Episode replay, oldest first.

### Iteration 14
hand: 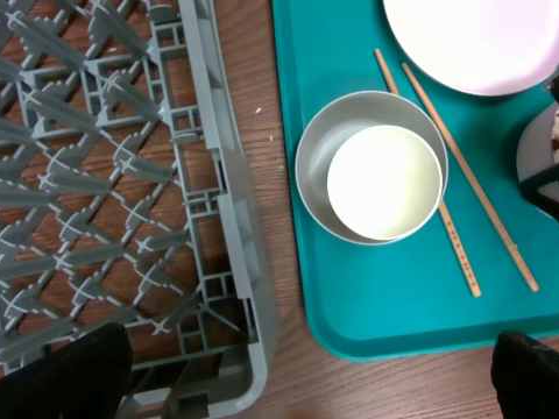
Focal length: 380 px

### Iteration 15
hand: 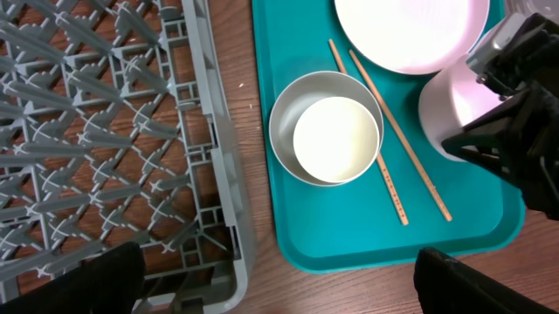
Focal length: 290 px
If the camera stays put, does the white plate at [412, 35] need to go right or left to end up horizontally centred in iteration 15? Left
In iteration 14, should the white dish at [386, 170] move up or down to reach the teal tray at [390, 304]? Down
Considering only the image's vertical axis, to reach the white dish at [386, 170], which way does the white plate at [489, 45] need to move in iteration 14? Down
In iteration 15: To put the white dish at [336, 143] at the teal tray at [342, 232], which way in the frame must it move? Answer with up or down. Down
